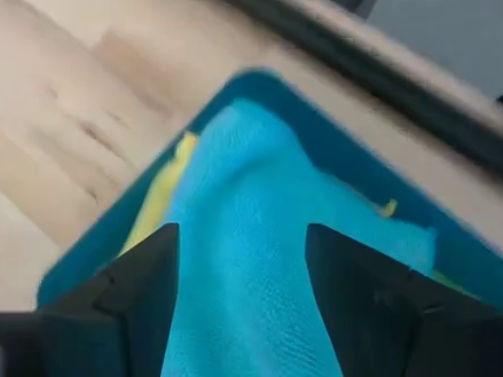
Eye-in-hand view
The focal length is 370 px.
If you guide a person facing the camera toward the yellow towel at (x=162, y=188) by clock directions, with 12 straight ahead, is it closer to 9 o'clock or 3 o'clock?

3 o'clock

Pushing the yellow towel at (x=162, y=188) from its left side in the image, would it travel toward the middle or the edge of the photo?

the middle

